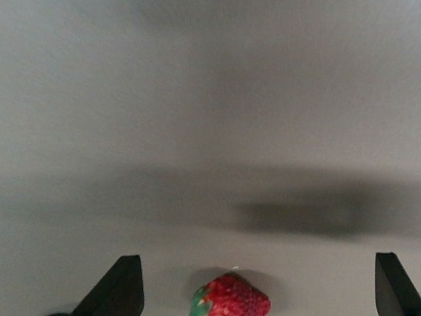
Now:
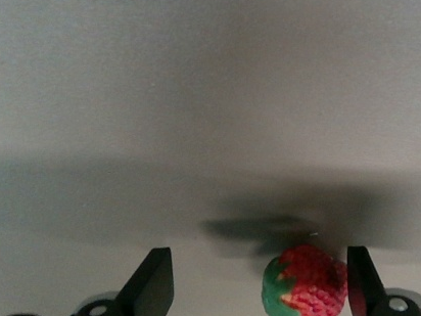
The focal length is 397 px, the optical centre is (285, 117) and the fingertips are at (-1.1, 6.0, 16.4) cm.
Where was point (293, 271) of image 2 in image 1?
[211, 297]
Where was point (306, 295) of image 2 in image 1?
out of view
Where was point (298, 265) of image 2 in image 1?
[217, 293]
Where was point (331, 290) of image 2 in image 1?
[241, 313]
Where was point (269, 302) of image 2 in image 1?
out of view
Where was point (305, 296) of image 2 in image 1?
out of view
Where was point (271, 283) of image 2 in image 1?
[194, 307]
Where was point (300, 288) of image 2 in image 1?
[215, 312]
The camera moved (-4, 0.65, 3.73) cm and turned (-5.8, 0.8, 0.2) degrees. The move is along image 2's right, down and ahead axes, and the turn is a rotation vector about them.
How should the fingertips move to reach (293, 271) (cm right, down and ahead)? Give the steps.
Same point in image 1: (211, 297)
Lens distortion: small
Corrected for the turn = (211, 297) rotated by (5.8, -0.8, -0.2) degrees = (209, 251)
Parallax in x = 209 − 293 = -84 px
Pixels from centre = 209 − 285 = -76 px
Depth = (focal length × move right − pixels from centre × move ahead) / parallax = (397 × (-4) − (-76) × 3.73) / (-84) = (-1588 − (-283.48)) / (-84) = -1304.52 / (-84) = 15.5 cm
Right of the camera = (x − centre x) × depth / focal length = (293 − 285) × 15.5 / 397 = 0.3 cm
Down from the camera = (y − centre y) × depth / focal length = (271 − 117) × 15.5 / 397 = 6.0 cm
Offset = (right, down, depth) − fingertips = (0.3, 6.0, 15.5) − (-1.1, 6.0, 16.4) = (1.4, 0.0, -0.9) cm
Would closing now pinch that exact spot? yes
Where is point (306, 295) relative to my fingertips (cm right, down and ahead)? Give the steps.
Same point in image 1: out of view, so can't triangulate
Estimated depth ≈ 14.9 cm
Right of the camera = (x − centre x) × depth / focal length = (306 − 285) × 14.9 / 397 = 0.8 cm
Down from the camera = (y − centre y) × depth / focal length = (295 − 117) × 14.9 / 397 = 6.7 cm
Offset = (right, down, depth) − fingertips = (0.8, 6.7, 14.9) − (-1.1, 6.0, 16.4) = (1.9, 0.7, -1.5) cm
Would closing now pinch that exact spot? yes
